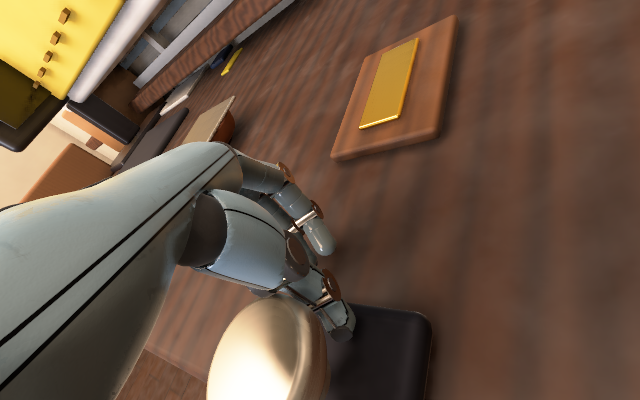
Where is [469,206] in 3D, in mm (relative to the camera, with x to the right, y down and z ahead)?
(87, 4, 190)

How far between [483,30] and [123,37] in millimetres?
739

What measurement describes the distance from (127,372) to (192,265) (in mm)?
43

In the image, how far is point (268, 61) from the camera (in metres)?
0.64

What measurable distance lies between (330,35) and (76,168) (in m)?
0.96

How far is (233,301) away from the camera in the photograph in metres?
0.28

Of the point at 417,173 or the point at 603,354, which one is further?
the point at 417,173

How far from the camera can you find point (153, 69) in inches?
43.24

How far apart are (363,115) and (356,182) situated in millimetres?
62

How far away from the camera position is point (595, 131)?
0.17 meters

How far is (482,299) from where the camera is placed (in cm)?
15.8

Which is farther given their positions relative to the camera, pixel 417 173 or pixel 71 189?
pixel 71 189

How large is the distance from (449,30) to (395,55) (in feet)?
0.16

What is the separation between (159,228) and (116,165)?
115.0cm

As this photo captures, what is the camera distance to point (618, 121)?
0.533 ft

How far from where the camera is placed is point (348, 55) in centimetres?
41.2

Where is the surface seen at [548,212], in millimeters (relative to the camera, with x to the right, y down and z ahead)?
(113, 6, 160)

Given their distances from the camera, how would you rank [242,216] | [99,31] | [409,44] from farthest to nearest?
[99,31]
[409,44]
[242,216]

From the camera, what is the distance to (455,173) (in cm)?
20.9

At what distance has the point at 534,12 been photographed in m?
0.24

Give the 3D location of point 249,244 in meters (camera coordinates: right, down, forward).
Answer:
(-0.024, 0.015, 0.112)

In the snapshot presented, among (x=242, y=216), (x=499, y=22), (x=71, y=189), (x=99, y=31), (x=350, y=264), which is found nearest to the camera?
(x=242, y=216)

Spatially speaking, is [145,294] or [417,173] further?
[417,173]
